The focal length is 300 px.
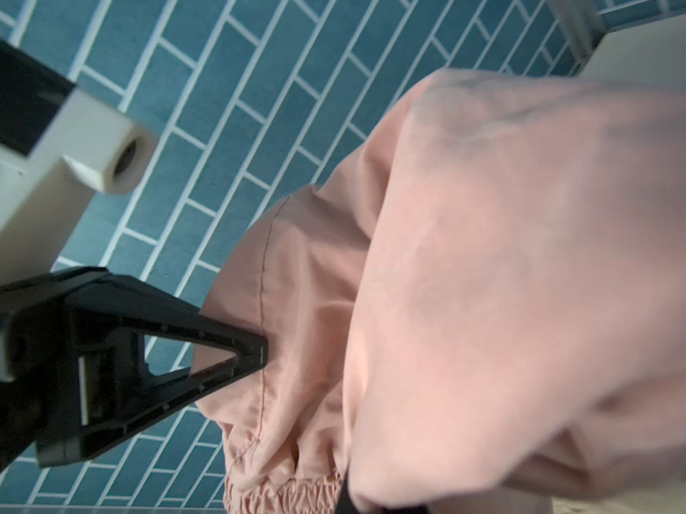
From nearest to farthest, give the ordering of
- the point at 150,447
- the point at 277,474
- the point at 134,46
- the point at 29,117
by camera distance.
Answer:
the point at 29,117 < the point at 277,474 < the point at 134,46 < the point at 150,447

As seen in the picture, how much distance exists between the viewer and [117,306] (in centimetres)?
11.6

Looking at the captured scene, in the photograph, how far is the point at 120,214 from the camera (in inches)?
14.82

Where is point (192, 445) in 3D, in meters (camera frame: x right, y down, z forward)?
(-0.248, 0.297, 0.525)

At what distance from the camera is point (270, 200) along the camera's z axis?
1.372ft

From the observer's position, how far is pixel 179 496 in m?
0.56

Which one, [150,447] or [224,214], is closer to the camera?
[224,214]

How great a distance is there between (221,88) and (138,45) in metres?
0.08

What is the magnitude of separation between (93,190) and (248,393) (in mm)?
107

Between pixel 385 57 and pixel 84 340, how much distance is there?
42.0cm

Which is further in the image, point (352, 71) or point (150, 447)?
point (150, 447)

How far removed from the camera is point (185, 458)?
1.742ft

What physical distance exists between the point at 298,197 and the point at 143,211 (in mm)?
299

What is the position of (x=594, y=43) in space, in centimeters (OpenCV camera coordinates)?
(41.1, -32.7, 45.5)

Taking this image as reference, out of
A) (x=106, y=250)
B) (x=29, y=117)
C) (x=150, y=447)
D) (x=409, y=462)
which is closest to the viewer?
(x=409, y=462)

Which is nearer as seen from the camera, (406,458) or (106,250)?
(406,458)

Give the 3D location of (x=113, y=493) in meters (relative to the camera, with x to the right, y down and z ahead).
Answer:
(-0.365, 0.355, 0.514)

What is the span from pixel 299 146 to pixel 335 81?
0.09 meters

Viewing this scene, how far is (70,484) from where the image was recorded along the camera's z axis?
1.593 ft

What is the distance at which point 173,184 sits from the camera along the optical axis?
380 millimetres

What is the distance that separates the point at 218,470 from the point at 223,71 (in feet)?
1.97

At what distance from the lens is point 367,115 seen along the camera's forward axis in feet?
1.36

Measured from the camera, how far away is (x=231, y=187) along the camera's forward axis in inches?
15.72
